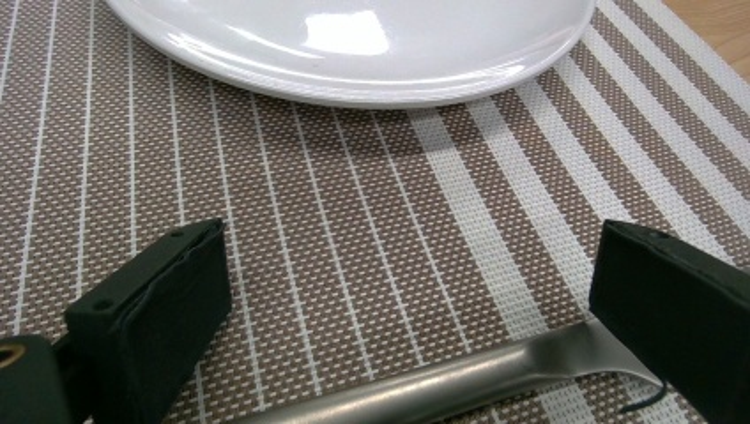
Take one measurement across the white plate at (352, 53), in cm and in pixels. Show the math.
True size ≈ 12.8 cm
Opposite edges: (167, 53), (563, 53)
Size in pixels = 563 - 167 = 396 px
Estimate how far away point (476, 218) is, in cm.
11.6
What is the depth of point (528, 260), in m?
0.11
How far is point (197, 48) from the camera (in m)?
0.11
